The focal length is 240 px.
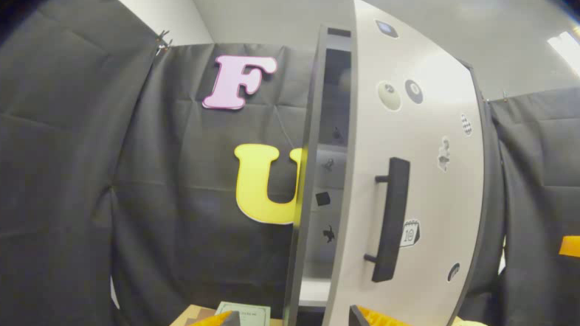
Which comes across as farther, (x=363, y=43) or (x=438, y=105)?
(x=438, y=105)

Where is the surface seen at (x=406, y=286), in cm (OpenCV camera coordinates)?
(17.0, 19.6, 26.5)

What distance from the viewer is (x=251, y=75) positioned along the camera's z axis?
1001 mm

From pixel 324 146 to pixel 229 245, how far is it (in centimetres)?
52.3

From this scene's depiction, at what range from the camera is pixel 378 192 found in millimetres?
261

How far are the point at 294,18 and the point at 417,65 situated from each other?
2.377 metres

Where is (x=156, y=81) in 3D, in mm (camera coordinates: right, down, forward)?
(-628, -468, 942)

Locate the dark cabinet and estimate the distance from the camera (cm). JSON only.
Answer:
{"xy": [304, 221], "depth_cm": 36.0}

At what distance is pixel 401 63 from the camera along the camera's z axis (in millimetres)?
313

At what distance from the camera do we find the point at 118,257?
2.380ft

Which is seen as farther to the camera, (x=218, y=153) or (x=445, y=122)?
(x=218, y=153)

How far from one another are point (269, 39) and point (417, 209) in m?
2.881

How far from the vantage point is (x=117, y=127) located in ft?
2.648

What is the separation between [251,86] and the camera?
988 millimetres

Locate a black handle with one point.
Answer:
(389,217)

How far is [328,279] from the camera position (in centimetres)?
49.6

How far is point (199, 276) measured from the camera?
77.0 centimetres

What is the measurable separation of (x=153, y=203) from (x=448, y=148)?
95.6cm

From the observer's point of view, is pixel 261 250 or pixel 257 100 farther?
pixel 257 100
